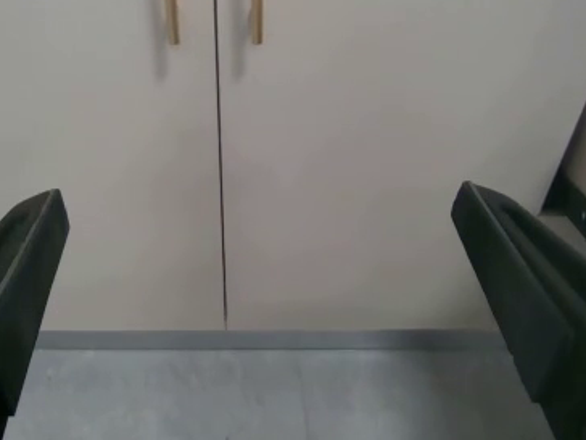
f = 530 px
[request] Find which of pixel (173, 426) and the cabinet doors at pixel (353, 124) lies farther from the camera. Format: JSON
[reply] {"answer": "pixel (173, 426)"}
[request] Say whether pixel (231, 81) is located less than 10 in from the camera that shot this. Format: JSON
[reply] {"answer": false}
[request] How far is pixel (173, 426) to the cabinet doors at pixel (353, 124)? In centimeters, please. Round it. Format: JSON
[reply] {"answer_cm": 51}
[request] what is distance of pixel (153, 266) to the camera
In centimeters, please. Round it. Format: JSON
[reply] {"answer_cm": 71}
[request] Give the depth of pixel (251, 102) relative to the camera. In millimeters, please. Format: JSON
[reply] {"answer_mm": 573}
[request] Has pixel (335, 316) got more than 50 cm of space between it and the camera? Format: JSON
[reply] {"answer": true}
